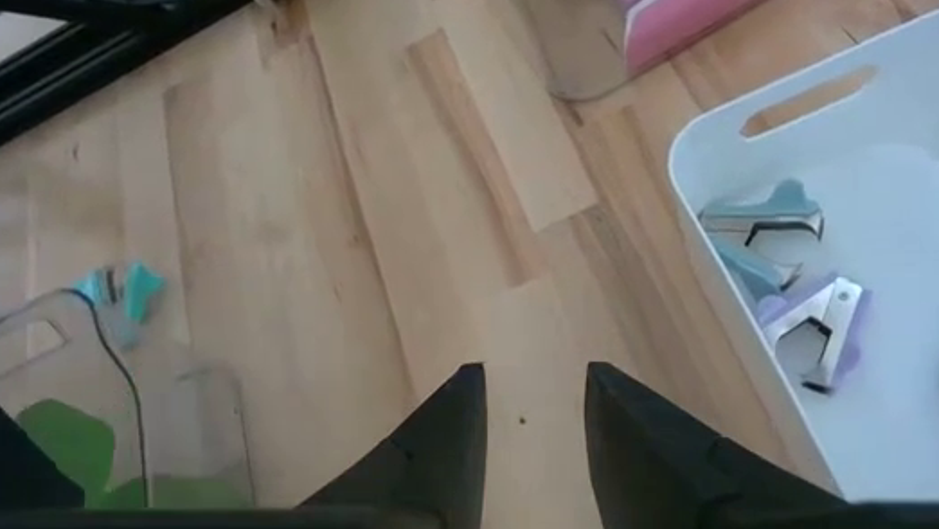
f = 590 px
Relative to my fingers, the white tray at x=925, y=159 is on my right.
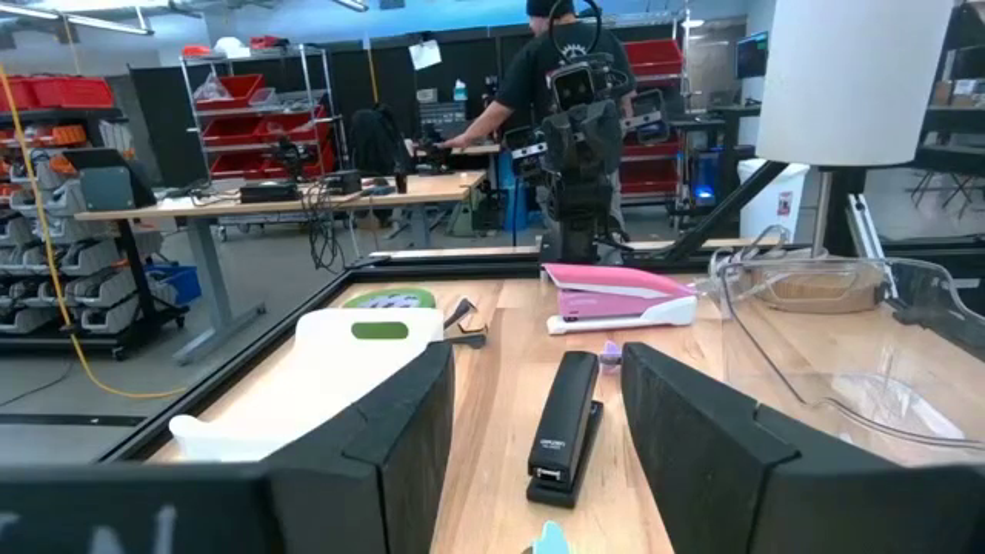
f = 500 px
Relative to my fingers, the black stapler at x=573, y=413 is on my right.
